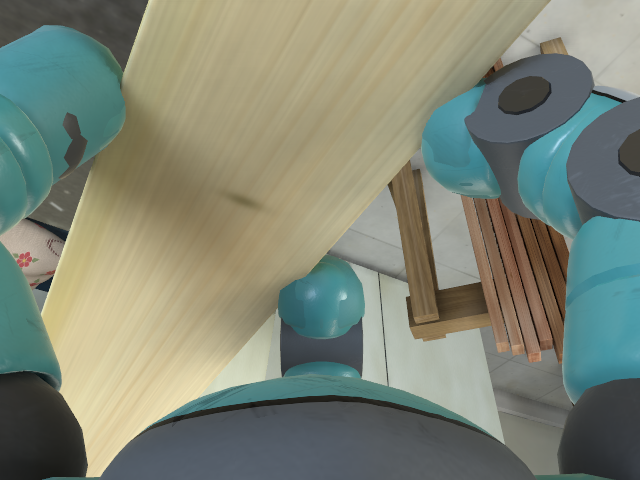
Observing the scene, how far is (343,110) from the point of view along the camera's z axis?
0.103m

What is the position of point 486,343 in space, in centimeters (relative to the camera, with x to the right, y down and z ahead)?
(65.1, 40.5, 217.1)

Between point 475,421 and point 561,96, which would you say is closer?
point 561,96

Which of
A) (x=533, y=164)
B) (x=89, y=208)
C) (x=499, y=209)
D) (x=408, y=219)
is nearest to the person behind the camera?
(x=533, y=164)

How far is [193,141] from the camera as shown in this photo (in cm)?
10.8

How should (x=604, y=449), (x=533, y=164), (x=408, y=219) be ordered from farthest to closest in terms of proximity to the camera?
(x=408, y=219) > (x=533, y=164) > (x=604, y=449)

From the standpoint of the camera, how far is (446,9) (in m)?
0.089

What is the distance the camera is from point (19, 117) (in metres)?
0.080

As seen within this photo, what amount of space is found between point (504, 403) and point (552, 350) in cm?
37.0

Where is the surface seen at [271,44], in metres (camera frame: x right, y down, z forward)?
(-0.008, -0.033, 0.093)

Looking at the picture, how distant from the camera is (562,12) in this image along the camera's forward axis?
1.173 metres

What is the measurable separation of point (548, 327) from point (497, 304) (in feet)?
0.291

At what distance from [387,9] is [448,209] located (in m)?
1.570

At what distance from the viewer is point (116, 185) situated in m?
0.117

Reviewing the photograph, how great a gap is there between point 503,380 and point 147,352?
245.3 cm

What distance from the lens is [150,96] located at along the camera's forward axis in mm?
101

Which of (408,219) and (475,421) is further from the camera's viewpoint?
(475,421)

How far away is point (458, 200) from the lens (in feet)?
5.210

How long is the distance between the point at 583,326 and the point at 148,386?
15.1 cm

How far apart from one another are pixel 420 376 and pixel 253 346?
61.3 centimetres

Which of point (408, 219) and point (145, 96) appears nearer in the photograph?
point (145, 96)

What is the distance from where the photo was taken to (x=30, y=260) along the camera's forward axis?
3.108ft

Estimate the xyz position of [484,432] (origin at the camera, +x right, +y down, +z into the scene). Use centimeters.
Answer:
(1.2, 1.4, 3.9)
